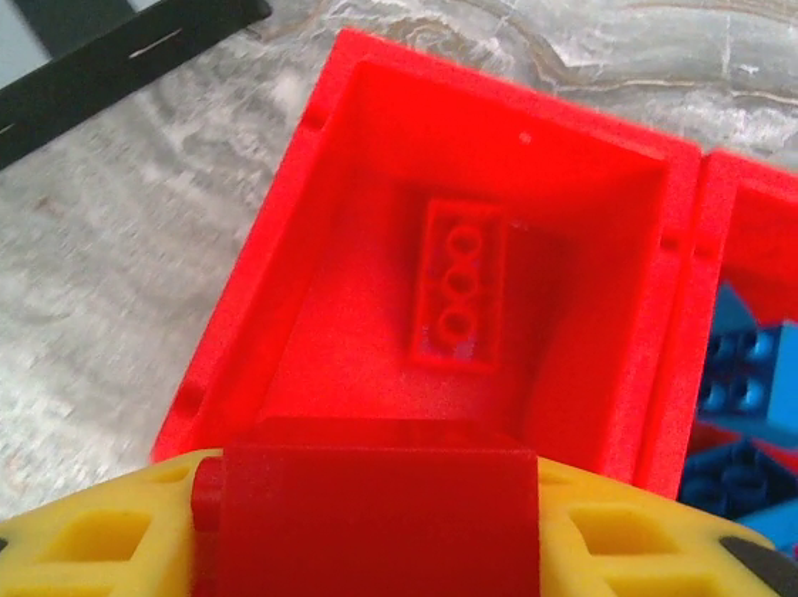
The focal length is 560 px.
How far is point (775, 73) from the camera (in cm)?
26.9
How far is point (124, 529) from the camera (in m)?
0.070
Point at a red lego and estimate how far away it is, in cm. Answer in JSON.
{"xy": [364, 501], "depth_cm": 6.4}
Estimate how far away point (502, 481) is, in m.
0.065
